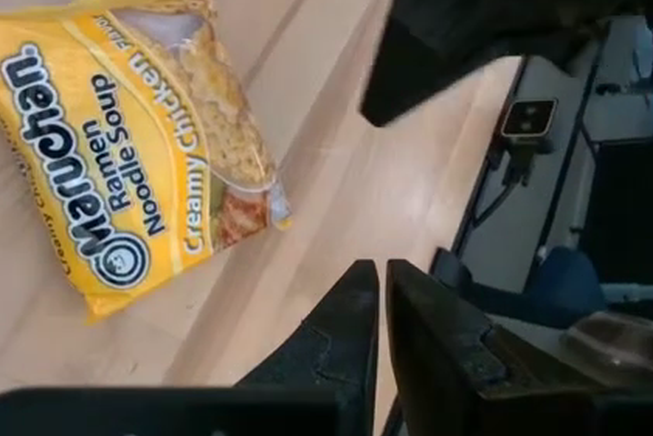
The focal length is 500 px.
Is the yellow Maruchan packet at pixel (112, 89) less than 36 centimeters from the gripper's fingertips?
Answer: Yes.
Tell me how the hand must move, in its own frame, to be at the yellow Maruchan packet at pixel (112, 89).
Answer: Left by 10.1 centimeters, up by 2.9 centimeters, forward by 10.6 centimeters.
